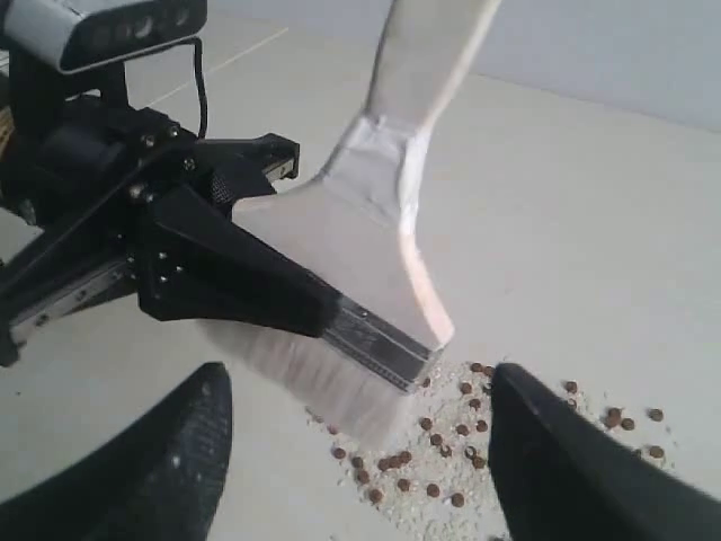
Q1. What's the distance from my viewpoint to the beans located at (436, 440) in inches? A rough figure will do. Answer in JSON.
A1. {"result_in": 15}

Q2. How far off is the point at (128, 499) from whoever took this picture in inches? A rough figure will do. Answer in JSON.
A2. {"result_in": 3}

Q3. Between the point at (354, 89) and the point at (598, 40), which is nearer the lens? Answer in JSON.
A3. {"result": "point at (598, 40)"}

Q4. Estimate the camera's range to the point at (58, 414). In inches, please. A rough figure will do. Answer in JSON.
A4. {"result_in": 17}

Q5. Any idea how far the beans located at (436, 440) is from the point at (598, 40) in inches? A rough figure will do. Answer in JSON.
A5. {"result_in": 17}

Q6. What's the depth of the point at (441, 265) in this frame in inches? A rough figure will do. Answer in JSON.
A6. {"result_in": 19}

